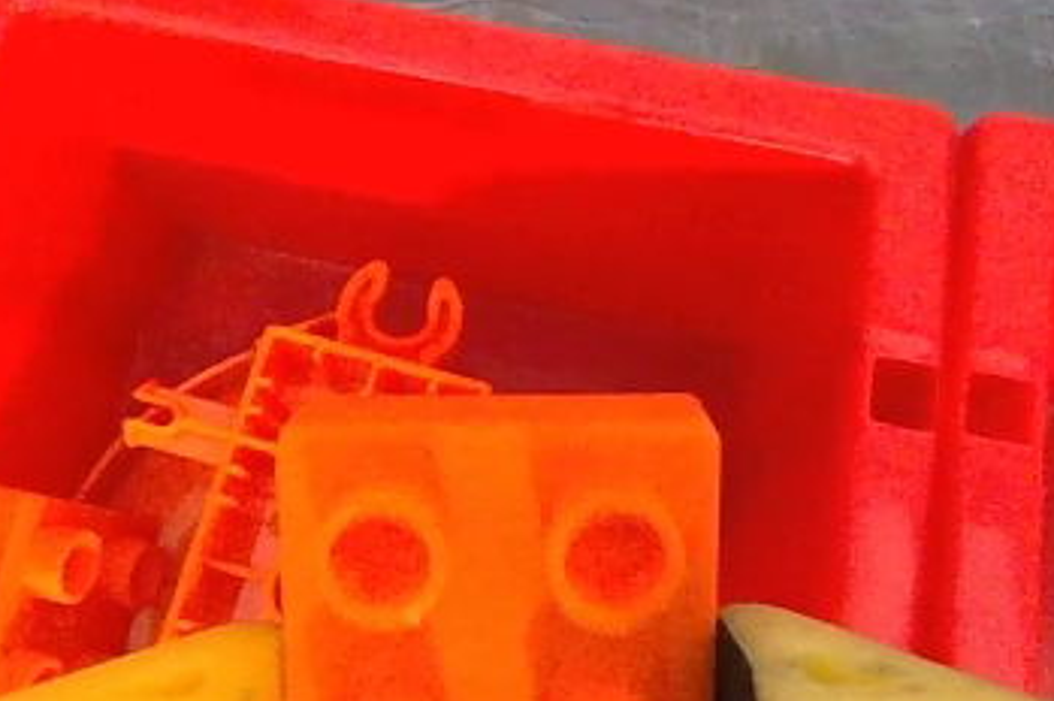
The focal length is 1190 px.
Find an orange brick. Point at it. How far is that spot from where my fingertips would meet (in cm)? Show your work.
Where the fingertips would meet: at (492, 675), depth ≈ 9.4 cm
Orange brick: at (493, 566), depth ≈ 8.4 cm
Forward = object depth − fingertip depth = 8.4 − 9.4 = -1.0 cm
Right of the fingertips ≈ 0.0 cm
Down from the fingertips ≈ -1.1 cm
Total distance = √(forward² + right² + down²) = √((-1.0)² + 0.0² + (-1.1)²) = 1.5 cm
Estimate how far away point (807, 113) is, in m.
0.135
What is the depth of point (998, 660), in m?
0.114
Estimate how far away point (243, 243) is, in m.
0.205
